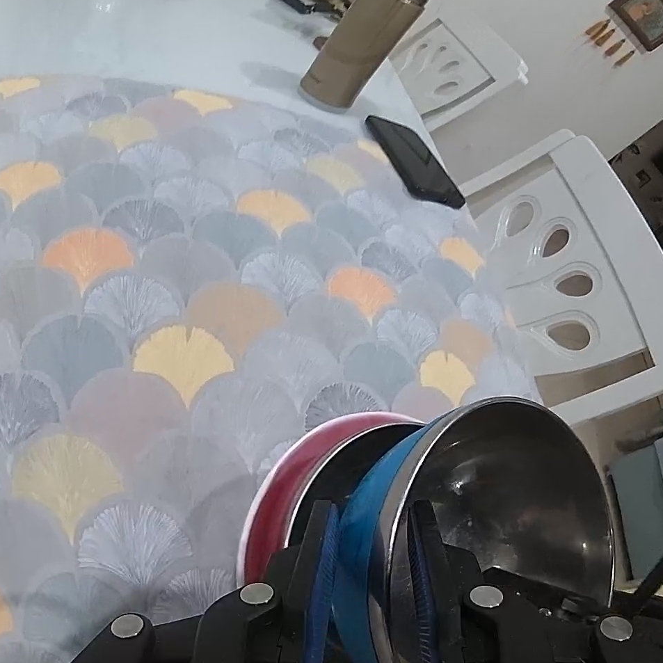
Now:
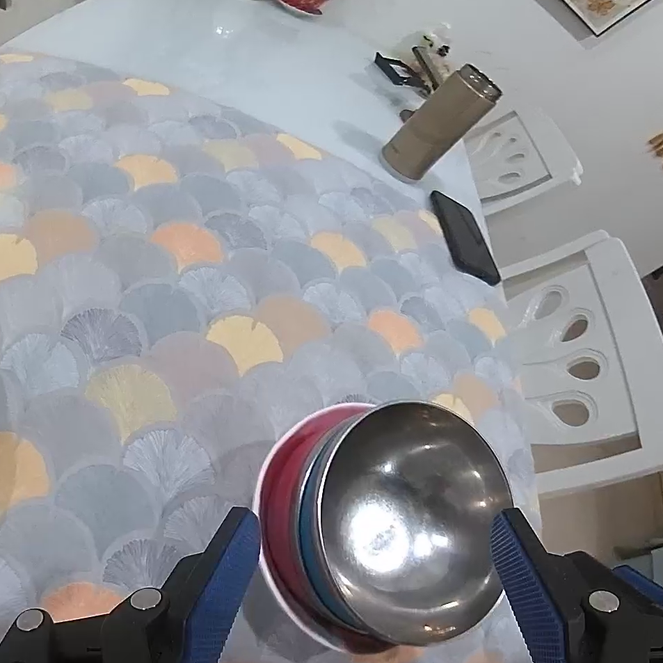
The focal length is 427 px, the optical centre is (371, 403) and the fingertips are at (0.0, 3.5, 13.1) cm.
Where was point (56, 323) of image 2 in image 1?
out of view
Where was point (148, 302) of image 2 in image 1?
[56, 348]
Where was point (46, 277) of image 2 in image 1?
out of view
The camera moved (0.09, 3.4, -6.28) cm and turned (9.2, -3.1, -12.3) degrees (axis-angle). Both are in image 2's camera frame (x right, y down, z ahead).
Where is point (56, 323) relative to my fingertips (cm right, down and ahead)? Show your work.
In image 1: out of view, so can't triangulate
Depth by eye ≈ 20.9 cm
Right of the camera ≈ -19.5 cm
Down from the camera ≈ -5.0 cm
Offset = (right, down, depth) - fingertips = (-19.5, -5.0, 20.9) - (0.0, 3.5, 13.1) = (-19.5, -8.5, 7.8) cm
Between the fingers? no
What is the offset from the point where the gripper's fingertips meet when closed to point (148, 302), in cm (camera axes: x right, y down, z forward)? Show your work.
In image 1: (56, 348)
Lens distortion: too large to triangulate
Depth by eye ≈ 25.3 cm
Right of the camera ≈ -14.9 cm
Down from the camera ≈ -6.7 cm
Offset = (right, down, depth) - fingertips = (-14.9, -6.7, 25.3) - (0.0, 3.5, 13.1) = (-14.9, -10.2, 12.2) cm
Between the fingers? no
